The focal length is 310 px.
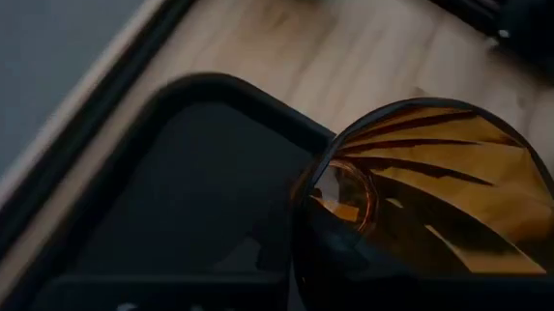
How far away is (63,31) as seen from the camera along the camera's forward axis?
0.254m

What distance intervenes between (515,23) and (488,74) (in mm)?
66

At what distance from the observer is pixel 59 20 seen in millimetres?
256

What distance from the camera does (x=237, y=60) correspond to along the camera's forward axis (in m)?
0.285

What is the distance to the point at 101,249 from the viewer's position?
0.232m

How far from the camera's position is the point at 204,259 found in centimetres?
24.6

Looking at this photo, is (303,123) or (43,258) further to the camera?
(303,123)

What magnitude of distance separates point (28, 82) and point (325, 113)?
24.6cm

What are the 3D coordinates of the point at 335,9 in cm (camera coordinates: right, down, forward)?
(5.8, -14.8, 31.8)

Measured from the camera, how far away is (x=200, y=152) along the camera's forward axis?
26.2 cm

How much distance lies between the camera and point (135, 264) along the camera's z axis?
234 mm

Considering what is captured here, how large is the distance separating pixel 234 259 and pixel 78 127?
22.4 centimetres

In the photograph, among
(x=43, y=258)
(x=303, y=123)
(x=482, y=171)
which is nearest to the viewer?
(x=482, y=171)

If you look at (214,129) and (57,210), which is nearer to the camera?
(57,210)

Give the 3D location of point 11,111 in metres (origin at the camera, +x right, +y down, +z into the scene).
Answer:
(-0.204, -0.034, 0.233)

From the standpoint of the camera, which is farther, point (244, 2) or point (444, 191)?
point (244, 2)

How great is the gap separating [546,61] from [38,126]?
1.618 ft

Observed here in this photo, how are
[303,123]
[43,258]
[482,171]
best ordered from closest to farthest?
1. [482,171]
2. [43,258]
3. [303,123]

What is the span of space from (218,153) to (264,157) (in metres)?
0.040

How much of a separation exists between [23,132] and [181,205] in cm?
12.9

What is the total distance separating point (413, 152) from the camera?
0.146 metres

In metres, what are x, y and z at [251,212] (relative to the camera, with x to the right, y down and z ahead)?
(-0.021, 0.048, 0.260)

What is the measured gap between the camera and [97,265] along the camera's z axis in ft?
0.749
